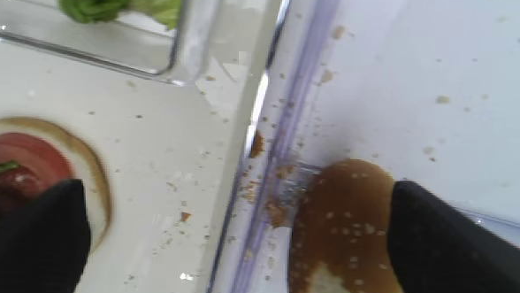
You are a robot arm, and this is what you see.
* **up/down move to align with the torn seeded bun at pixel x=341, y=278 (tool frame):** 5.2 centimetres down
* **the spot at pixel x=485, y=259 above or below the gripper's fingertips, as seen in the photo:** below
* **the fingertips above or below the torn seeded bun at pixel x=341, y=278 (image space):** above
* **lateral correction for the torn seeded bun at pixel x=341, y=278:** right
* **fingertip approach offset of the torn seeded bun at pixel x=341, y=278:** 3.0 centimetres
